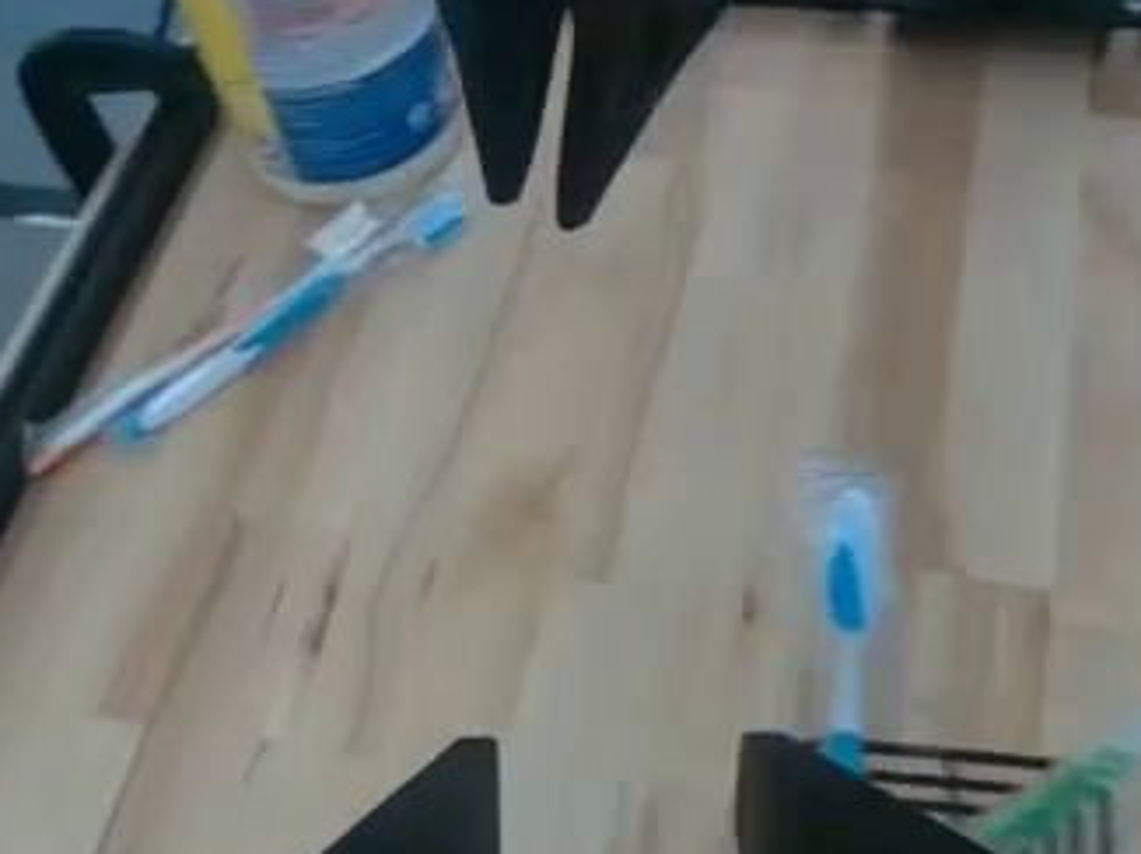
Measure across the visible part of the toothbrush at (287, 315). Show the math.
Physical span ≈ 18.0 cm
Edge pixels: (114, 429), (460, 203)
Span in the image = sqrt((460 - 114)^2 + (429 - 203)^2) = 413 px
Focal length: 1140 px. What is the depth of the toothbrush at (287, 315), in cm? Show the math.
Depth = focal length * physical span / span in the image = 1140 * 18.0 / 413 = 49.7 cm
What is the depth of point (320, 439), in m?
0.467
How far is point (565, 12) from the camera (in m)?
0.312
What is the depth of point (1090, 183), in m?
0.478
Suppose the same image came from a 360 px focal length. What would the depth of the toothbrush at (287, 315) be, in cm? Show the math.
Depth = focal length * physical span / span in the image = 360 * 18.0 / 413 = 15.7 cm
